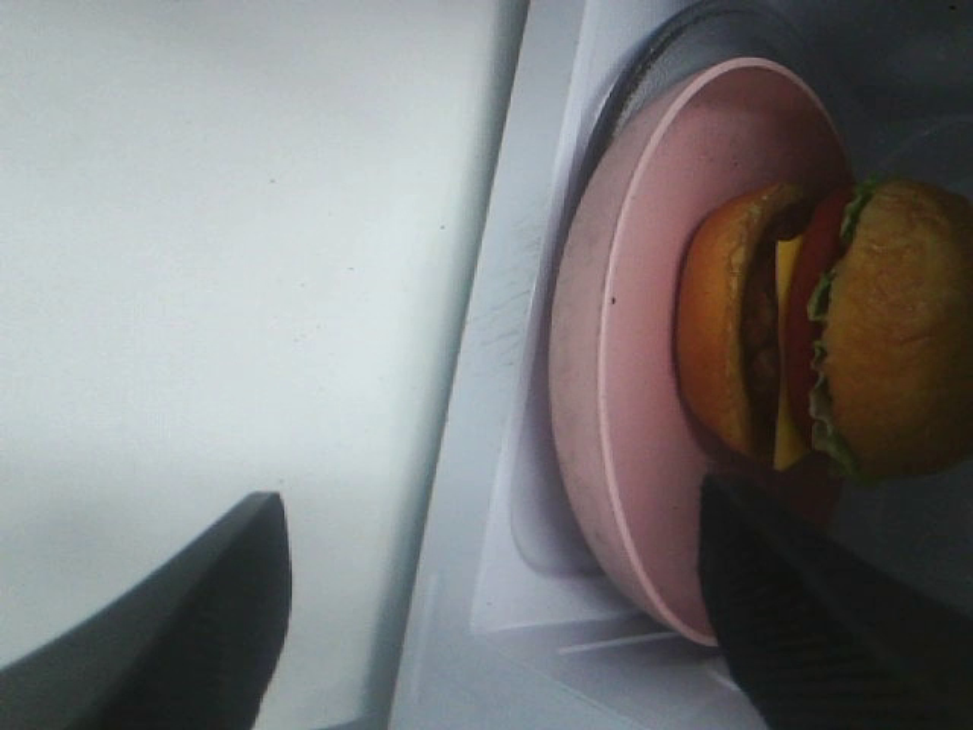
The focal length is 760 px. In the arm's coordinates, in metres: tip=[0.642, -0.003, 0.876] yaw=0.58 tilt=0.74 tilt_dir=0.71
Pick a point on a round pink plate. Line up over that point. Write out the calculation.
Round pink plate: pixel (631, 303)
Where the gripper would land: (172, 359)
Gap right in the picture ≈ 0.141 m
Gap up in the picture ≈ 0.002 m
Picture right, in the arm's axes = (cos(yaw), sin(yaw)) = (cos(0.58), sin(0.58)) = (0.836, 0.548)
Picture up, in the arm's axes = (-sin(yaw), cos(yaw)) = (-0.548, 0.836)
Move = gap right × picture right + gap up × picture up = 0.141 × (0.836, 0.548) + 0.002 × (-0.548, 0.836) = (0.117, 0.079) m
New position = tip + move = (0.642, -0.003) + (0.117, 0.079) = (0.759, 0.076) m
Distance to move = √(0.117² + 0.079²) = 0.141 m
Lined up before moving (within 0.02 m)? 0.141 ≥ 0.02, so no
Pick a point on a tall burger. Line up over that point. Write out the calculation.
Tall burger: pixel (852, 329)
Where the gripper would land: (172, 359)
Gap right in the picture ≈ 0.154 m
Gap up in the picture ≈ 0.004 m
Picture right, in the arm's axes = (cos(yaw), sin(yaw)) = (cos(0.58), sin(0.58)) = (0.836, 0.548)
Picture up, in the arm's axes = (-sin(yaw), cos(yaw)) = (-0.548, 0.836)
Move = gap right × picture right + gap up × picture up = 0.154 × (0.836, 0.548) + 0.004 × (-0.548, 0.836) = (0.127, 0.088) m
New position = tip + move = (0.642, -0.003) + (0.127, 0.088) = (0.769, 0.085) m
Distance to move = √(0.127² + 0.088²) = 0.155 m
Lined up before moving (within 0.02 m)? 0.155 ≥ 0.02, so no
